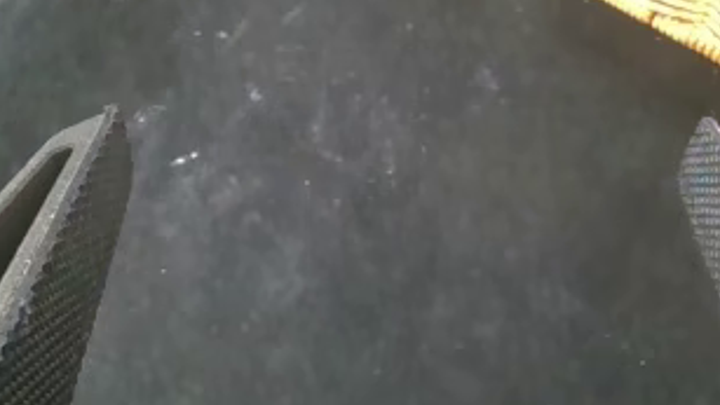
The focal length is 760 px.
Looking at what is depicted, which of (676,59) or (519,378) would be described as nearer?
(519,378)

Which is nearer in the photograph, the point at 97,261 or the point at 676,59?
the point at 97,261

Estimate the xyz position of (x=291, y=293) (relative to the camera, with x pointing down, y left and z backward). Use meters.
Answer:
(0.030, 0.023, -0.256)

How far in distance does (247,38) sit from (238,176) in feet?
0.203

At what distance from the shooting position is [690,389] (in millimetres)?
211

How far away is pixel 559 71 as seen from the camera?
10.26 inches

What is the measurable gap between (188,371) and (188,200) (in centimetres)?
6.4

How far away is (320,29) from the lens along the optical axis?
297 mm

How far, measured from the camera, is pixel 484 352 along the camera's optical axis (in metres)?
0.231

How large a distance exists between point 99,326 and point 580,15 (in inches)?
7.99

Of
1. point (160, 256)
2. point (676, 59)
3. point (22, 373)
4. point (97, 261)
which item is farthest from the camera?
point (160, 256)

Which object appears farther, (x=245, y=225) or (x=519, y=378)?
(x=245, y=225)

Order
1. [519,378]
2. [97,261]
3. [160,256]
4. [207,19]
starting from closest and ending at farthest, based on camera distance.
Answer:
[97,261] → [519,378] → [160,256] → [207,19]

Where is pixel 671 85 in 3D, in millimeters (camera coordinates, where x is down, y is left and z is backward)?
(-38, -101, -247)

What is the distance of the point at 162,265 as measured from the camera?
27.4 cm

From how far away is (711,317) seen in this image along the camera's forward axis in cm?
21.6

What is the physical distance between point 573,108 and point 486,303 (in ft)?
0.236

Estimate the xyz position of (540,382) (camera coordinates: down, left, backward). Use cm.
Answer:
(5.2, -5.2, -22.3)

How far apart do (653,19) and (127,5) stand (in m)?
0.217

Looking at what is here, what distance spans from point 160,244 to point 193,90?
0.215 ft

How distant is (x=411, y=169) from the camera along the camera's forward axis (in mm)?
262

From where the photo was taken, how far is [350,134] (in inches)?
10.80

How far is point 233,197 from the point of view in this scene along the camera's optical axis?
0.910 ft
